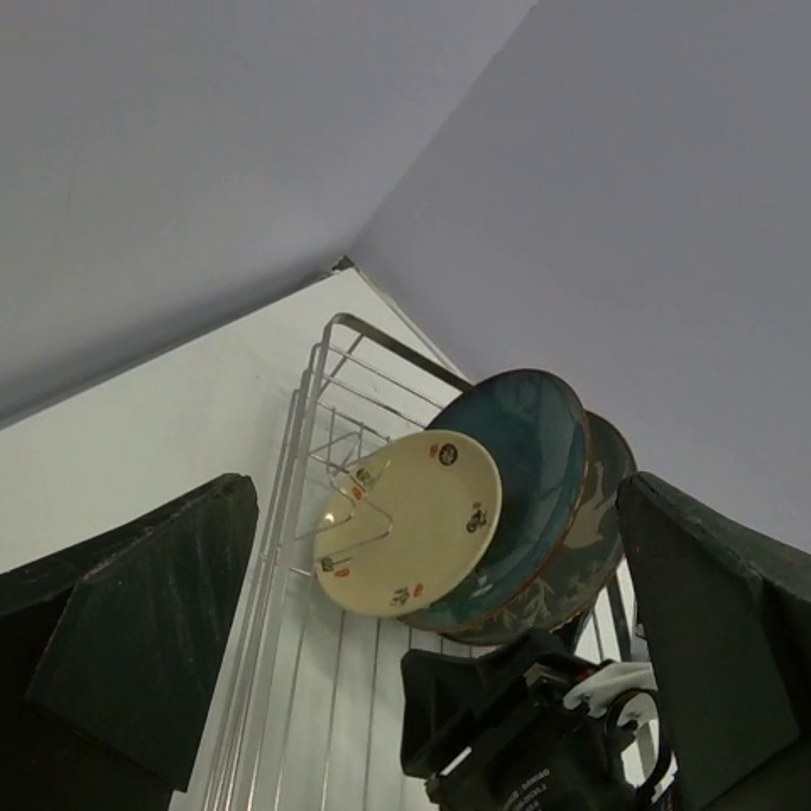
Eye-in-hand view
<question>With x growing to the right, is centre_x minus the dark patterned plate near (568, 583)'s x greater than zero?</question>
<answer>no</answer>
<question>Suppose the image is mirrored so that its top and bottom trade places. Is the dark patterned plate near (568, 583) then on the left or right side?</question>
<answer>right</answer>
